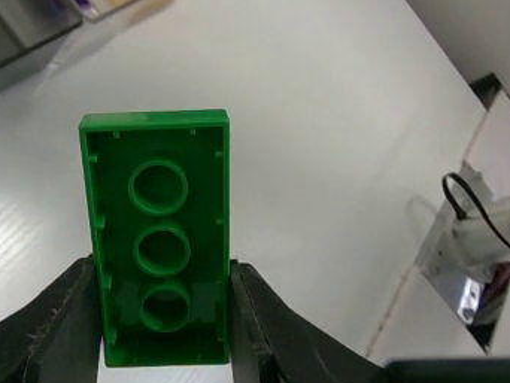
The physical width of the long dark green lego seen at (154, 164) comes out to 3.2 centimetres.
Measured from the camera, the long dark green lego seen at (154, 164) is 12.9 centimetres away.
